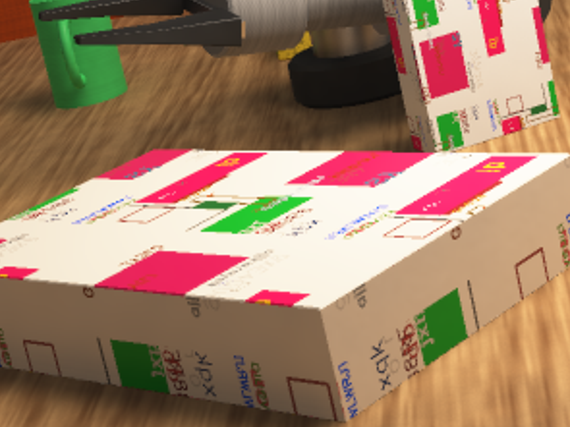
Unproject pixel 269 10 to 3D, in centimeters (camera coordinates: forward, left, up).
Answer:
(112.3, 1.0, 13.3)

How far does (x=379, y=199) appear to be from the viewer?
2.843 feet

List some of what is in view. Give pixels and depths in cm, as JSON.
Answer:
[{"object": "box", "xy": [257, 273], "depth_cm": 79.6}, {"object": "mug", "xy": [72, 62], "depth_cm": 147.5}]

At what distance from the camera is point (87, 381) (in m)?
0.863

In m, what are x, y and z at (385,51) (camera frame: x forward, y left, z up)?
(1.295, -0.075, 0.122)

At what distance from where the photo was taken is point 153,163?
1.040 meters

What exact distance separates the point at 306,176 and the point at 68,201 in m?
0.150

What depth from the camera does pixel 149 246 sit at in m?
0.875

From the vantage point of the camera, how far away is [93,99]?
1521 millimetres

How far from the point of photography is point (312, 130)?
1.258 meters

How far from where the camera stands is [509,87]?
1127 millimetres

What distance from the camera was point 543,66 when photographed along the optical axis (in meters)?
1.133
